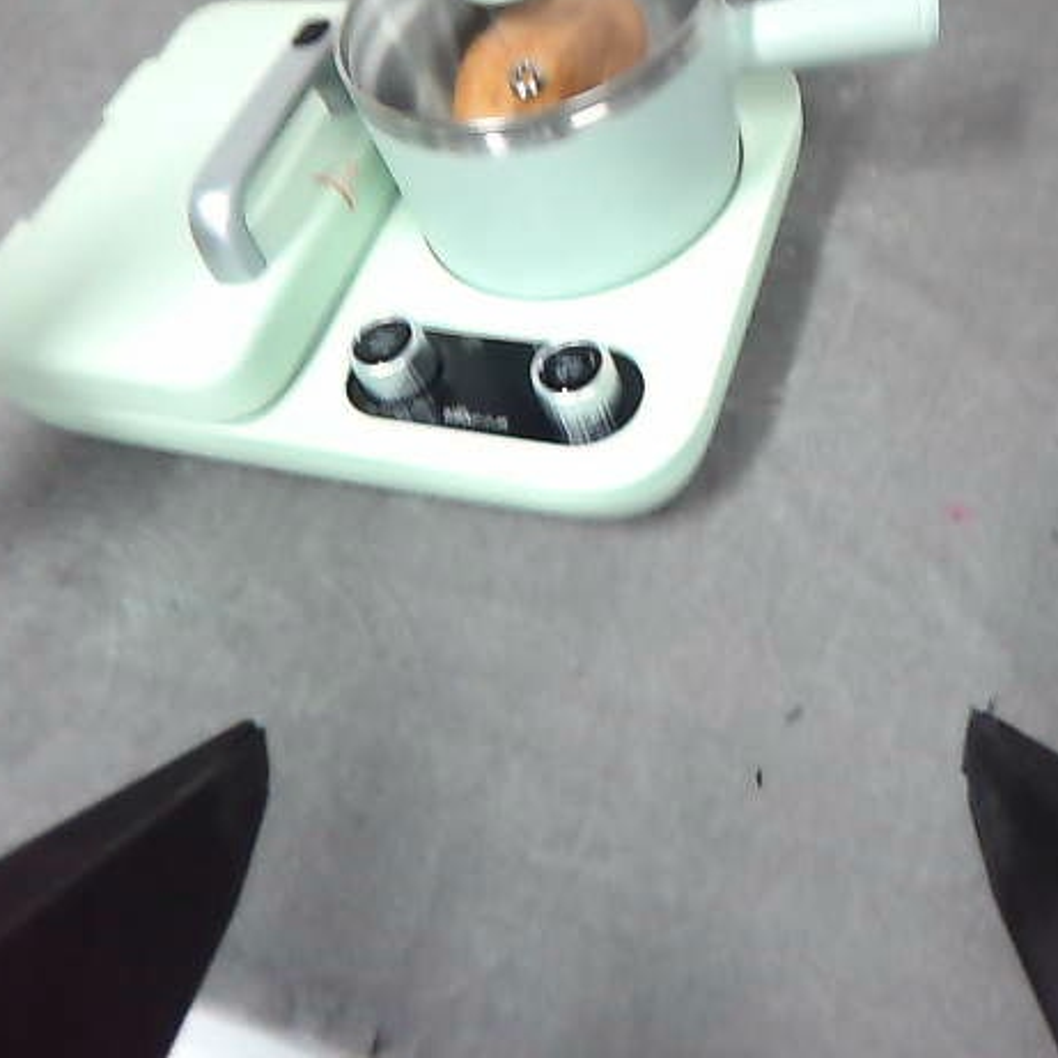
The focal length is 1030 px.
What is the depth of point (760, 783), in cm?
37.9
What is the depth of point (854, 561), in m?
0.415
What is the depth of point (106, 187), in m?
0.506
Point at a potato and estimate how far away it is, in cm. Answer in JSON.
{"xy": [547, 51], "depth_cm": 40.1}
